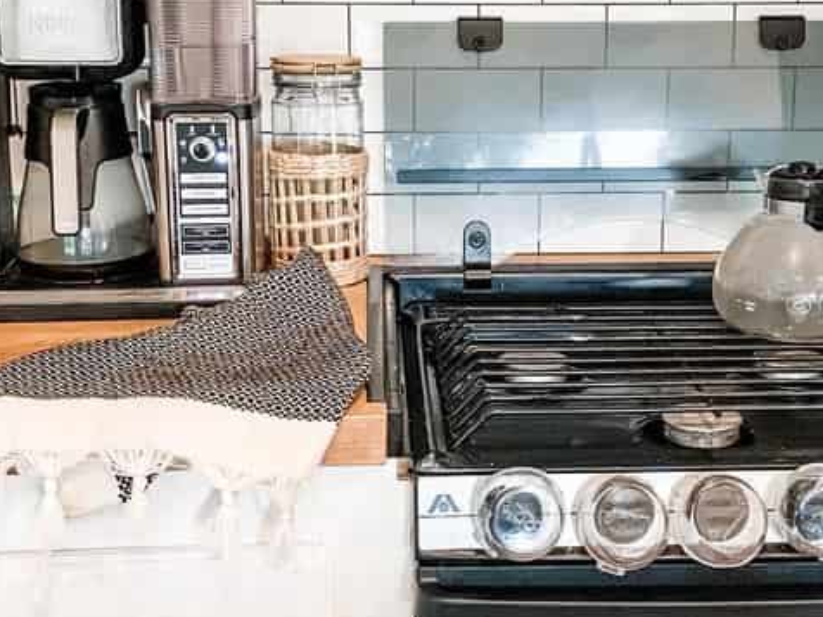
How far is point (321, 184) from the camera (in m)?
1.736
